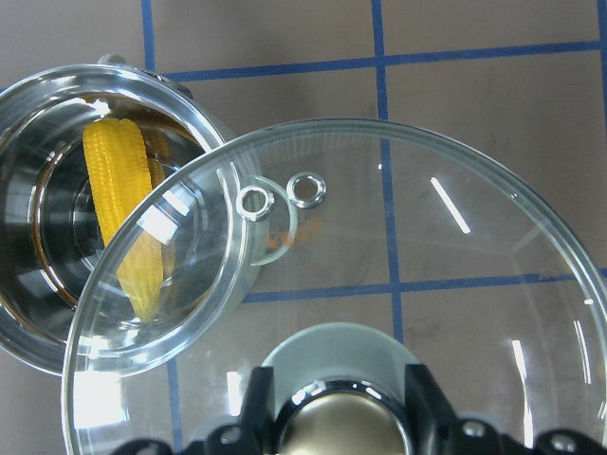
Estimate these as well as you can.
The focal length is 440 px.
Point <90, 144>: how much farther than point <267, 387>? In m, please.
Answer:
roughly 0.233 m
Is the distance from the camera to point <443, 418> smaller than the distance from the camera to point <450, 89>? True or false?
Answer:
true
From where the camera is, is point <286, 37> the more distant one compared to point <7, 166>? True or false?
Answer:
true
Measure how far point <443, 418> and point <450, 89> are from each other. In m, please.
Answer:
roughly 0.406 m
